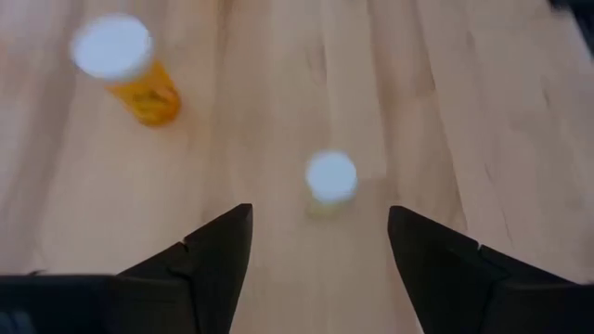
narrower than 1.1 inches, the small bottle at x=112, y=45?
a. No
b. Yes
a
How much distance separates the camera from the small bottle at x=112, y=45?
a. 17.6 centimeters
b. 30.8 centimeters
a
